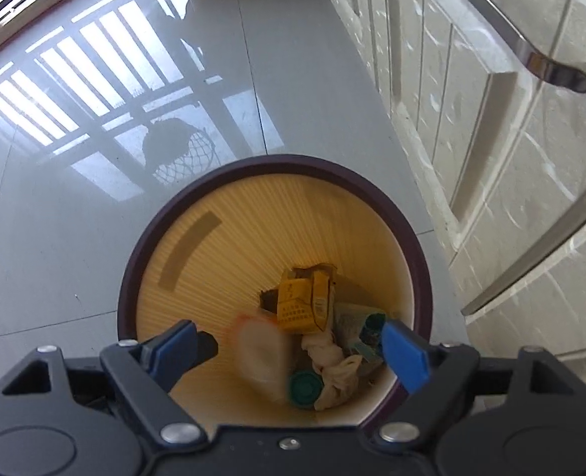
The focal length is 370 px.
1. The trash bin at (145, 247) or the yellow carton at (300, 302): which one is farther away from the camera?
yellow carton
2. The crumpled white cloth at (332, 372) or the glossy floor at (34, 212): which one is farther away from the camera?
glossy floor
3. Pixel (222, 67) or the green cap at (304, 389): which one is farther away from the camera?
pixel (222, 67)
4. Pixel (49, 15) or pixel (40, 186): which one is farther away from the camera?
pixel (49, 15)
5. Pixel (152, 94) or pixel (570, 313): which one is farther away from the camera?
pixel (152, 94)
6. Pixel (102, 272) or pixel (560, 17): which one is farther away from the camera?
pixel (102, 272)
